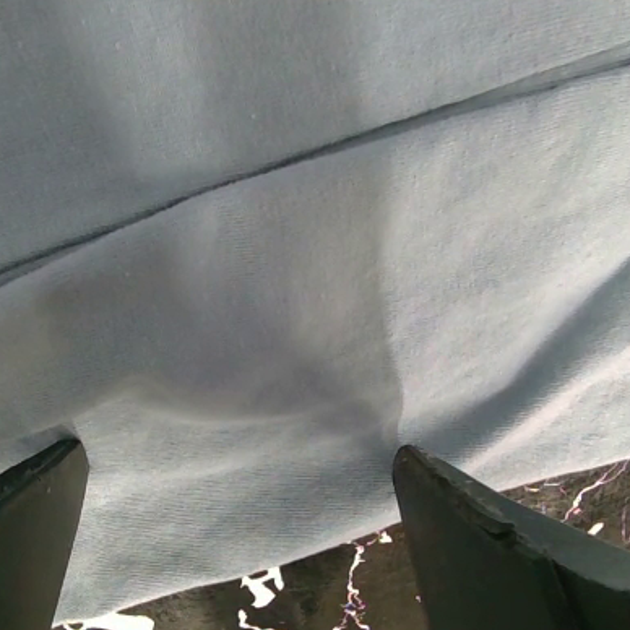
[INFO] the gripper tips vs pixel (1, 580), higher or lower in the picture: higher
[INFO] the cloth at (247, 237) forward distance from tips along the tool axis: 0.012 meters
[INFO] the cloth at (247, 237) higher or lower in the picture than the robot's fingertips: higher
